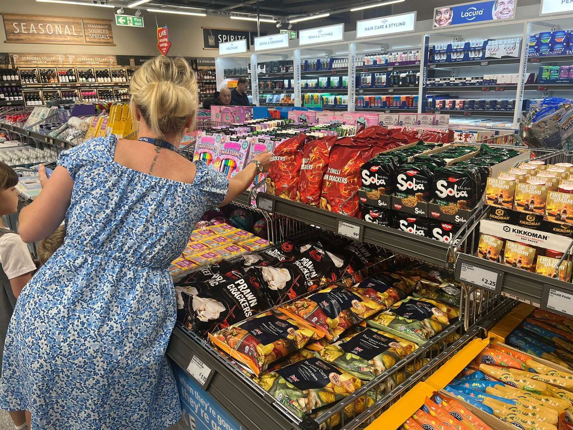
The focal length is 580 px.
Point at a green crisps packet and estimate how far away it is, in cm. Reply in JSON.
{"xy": [367, 352], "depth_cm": 147.9}
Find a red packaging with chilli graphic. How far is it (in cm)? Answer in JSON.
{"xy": [345, 176], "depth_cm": 167.4}
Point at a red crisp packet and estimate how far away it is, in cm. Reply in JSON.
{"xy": [314, 169], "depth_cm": 177.5}
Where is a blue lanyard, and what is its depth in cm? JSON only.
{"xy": [158, 143], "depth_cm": 150.4}
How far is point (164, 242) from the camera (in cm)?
146.9
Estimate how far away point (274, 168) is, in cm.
188.4
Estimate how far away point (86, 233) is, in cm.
144.6
